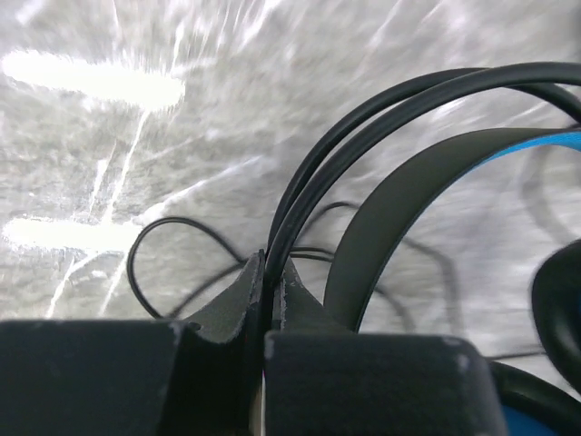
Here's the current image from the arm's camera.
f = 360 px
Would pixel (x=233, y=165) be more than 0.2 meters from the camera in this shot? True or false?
true
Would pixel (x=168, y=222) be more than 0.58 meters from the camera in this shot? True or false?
false
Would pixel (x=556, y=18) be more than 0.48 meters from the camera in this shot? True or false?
false
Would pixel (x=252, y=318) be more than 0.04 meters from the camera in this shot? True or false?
true
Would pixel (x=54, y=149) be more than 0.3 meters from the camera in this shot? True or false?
false
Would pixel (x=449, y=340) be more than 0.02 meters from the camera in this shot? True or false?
true
